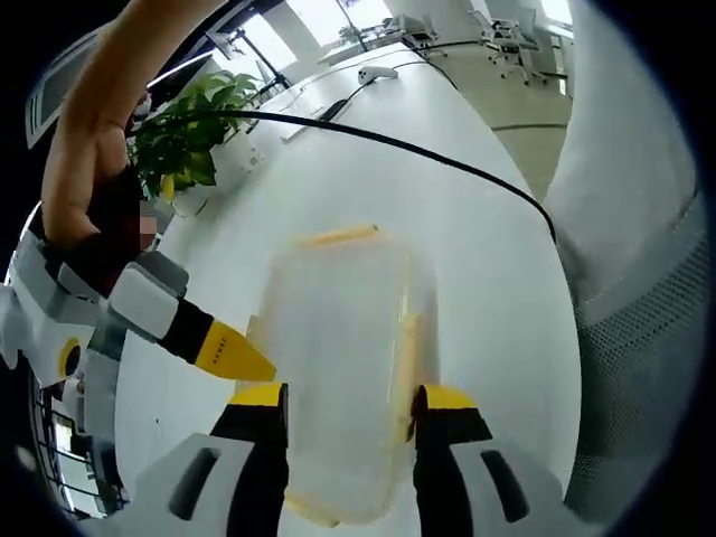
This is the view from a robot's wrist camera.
The estimated depth of point (231, 407) from the camera is 7.5 cm.
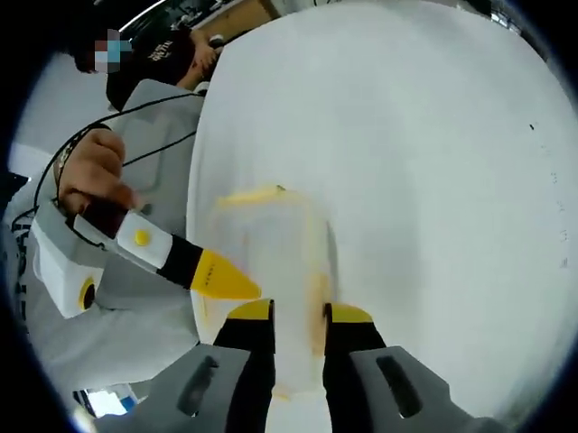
The estimated depth of point (407, 220) from the camera is 16.2 cm.
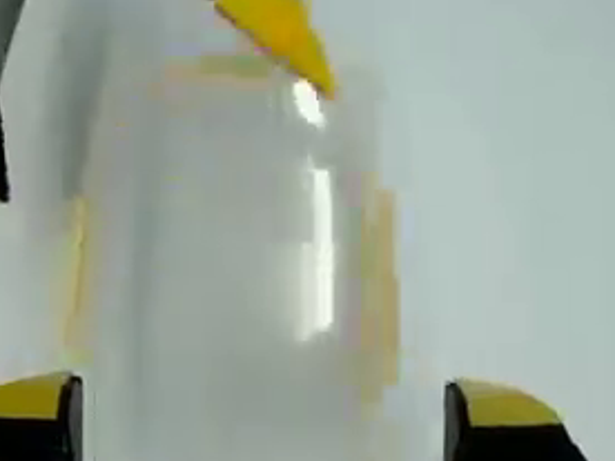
The estimated depth of point (174, 223) from the camera is 23.5 cm.
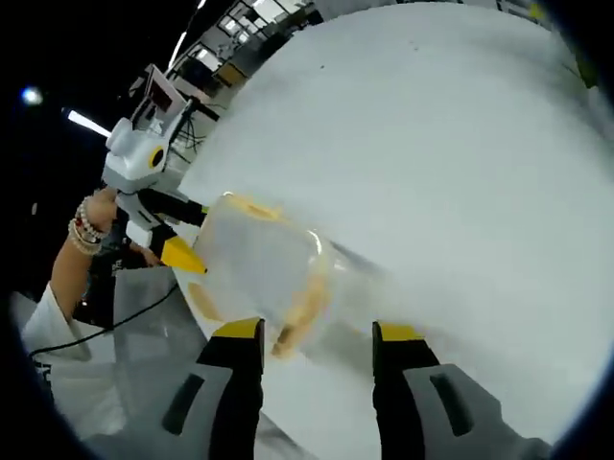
The estimated depth of point (270, 305) from the camera is 22.5 cm.
